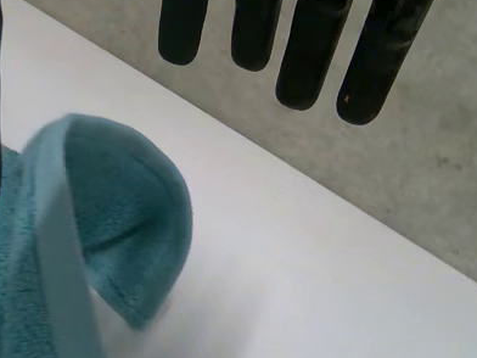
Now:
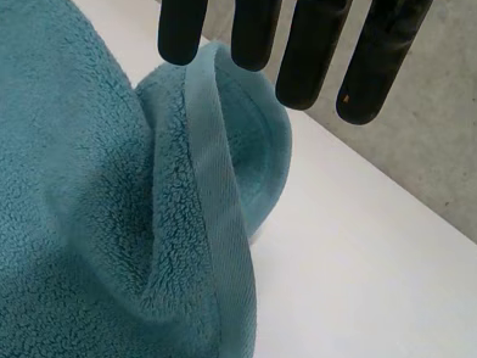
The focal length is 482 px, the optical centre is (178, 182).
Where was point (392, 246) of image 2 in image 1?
[333, 268]
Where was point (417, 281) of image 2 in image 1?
[360, 303]
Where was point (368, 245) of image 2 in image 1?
[307, 272]
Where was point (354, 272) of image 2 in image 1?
[292, 306]
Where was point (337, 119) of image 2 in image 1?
[273, 138]
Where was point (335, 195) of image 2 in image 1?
[272, 221]
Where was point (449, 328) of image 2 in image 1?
[394, 350]
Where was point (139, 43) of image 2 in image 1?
[58, 85]
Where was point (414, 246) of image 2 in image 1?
[357, 263]
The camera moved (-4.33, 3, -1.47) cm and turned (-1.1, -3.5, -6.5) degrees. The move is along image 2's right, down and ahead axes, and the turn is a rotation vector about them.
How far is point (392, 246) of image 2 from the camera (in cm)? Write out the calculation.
In image 1: (333, 268)
Lens distortion: small
Corrected for the turn = (333, 268) rotated by (1.1, 3.5, 6.5) degrees = (355, 279)
Disparity in x = 355 − 392 = -37 px
Pixels from centre = 355 − 178 = 177 px
Depth = (focal length × move right − pixels from centre × move ahead) / disparity = (482 × (-4.33) − 177 × (-1.47)) / (-37) = (-2087.06 − (-260.19)) / (-37) = -1826.87 / (-37) = 49.4 cm
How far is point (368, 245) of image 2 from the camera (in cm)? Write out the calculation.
In image 1: (307, 272)
Lens distortion: small
Corrected for the turn = (307, 272) rotated by (1.1, 3.5, 6.5) degrees = (328, 280)
Disparity in x = 328 − 368 = -40 px
Pixels from centre = 328 − 178 = 150 px
Depth = (focal length × move right − pixels from centre × move ahead) / disparity = (482 × (-4.33) − 150 × (-1.47)) / (-40) = (-2087.06 − (-220.5)) / (-40) = -1866.56 / (-40) = 46.7 cm
